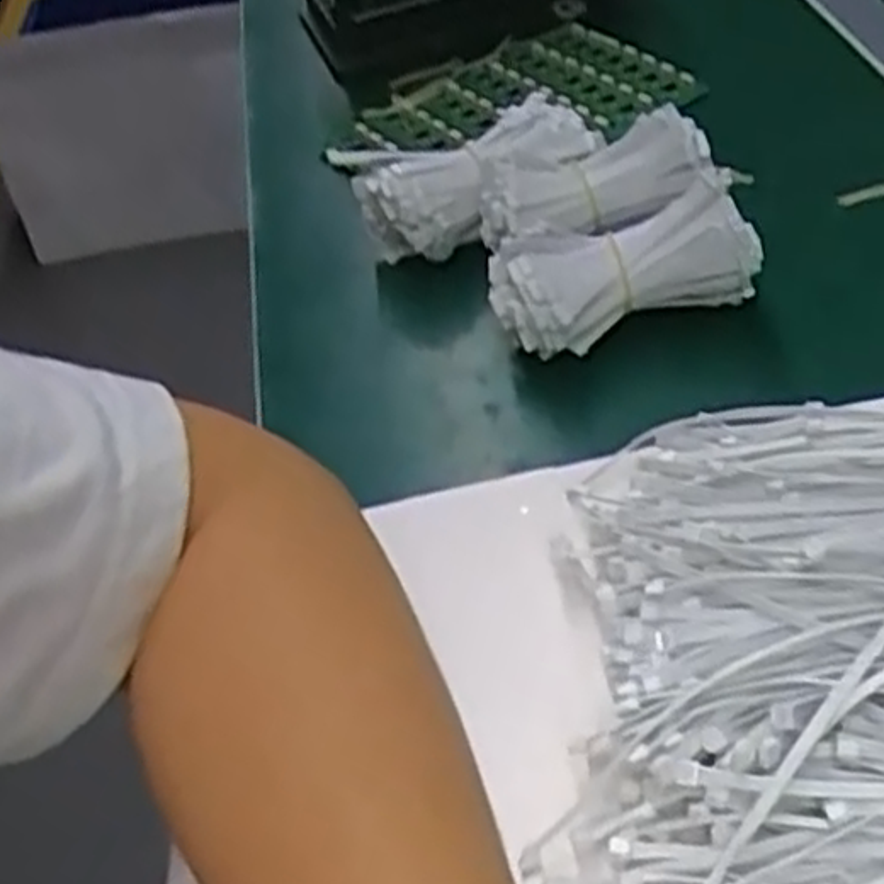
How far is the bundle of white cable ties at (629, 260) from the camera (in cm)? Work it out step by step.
Endpoints: (497, 318), (753, 227)
True span ≈ 11.2 cm
Apparent span = sqrt((753 - 497)^2 + (318 - 227)^2) = 272 px
Focal length ≈ 1140 px
Distance = focal length * true span / apparent span = 1140 * 11.2 / 272 = 46.9 cm
